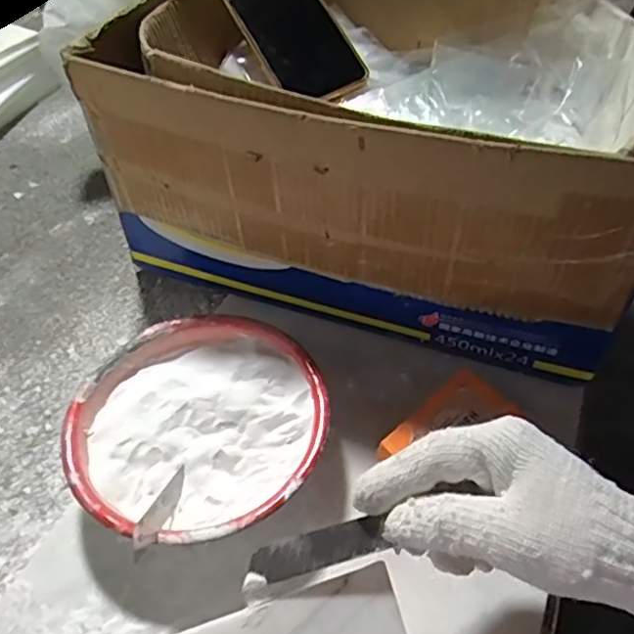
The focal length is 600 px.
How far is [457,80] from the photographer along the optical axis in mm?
512

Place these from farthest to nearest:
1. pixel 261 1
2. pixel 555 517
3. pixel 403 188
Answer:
pixel 261 1, pixel 403 188, pixel 555 517

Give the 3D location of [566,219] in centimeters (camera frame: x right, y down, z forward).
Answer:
(14.8, -5.8, 35.1)

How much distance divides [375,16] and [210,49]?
15.5cm

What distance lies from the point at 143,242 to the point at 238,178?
158 millimetres

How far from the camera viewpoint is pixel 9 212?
0.639 metres

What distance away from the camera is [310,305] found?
50.2cm

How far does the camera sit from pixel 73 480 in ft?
1.230

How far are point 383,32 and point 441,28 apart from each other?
55 millimetres

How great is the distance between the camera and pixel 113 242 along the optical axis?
0.606m

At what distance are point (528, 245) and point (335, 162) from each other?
0.132 m

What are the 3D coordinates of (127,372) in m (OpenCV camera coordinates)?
(-0.137, 0.040, 0.443)

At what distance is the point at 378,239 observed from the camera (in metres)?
0.408

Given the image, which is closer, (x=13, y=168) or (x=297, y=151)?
(x=297, y=151)

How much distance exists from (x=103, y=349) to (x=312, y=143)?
26.8 centimetres

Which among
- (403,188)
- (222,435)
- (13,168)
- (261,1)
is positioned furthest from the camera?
(13,168)

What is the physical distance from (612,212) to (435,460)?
0.179 m

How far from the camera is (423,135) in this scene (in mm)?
338

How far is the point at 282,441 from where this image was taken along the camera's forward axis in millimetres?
404

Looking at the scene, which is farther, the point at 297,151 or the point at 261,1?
the point at 261,1

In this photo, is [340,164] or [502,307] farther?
[502,307]

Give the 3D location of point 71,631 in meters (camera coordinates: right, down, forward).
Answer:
(-0.144, 0.185, 0.363)

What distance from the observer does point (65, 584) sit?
0.381m
